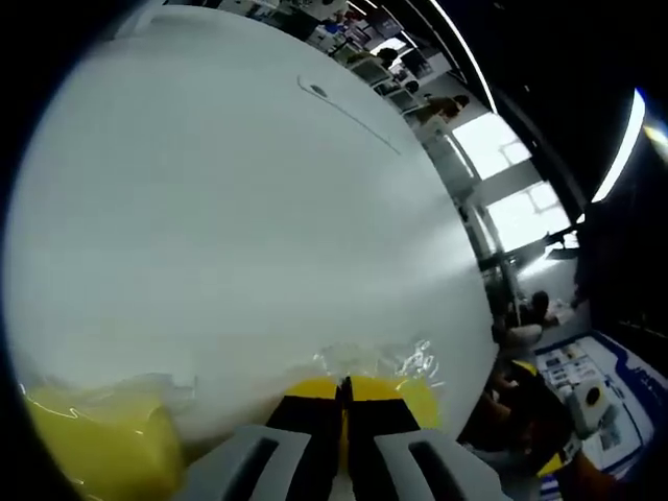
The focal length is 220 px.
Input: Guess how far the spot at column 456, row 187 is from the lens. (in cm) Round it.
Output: 86 centimeters
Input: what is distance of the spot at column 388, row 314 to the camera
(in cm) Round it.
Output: 20 centimeters
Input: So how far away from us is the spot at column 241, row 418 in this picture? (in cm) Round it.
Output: 9 centimeters
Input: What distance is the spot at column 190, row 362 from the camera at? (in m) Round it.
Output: 0.08 meters
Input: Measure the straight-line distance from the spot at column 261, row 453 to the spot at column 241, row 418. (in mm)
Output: 46 millimeters
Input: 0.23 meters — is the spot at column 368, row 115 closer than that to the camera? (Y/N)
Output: N
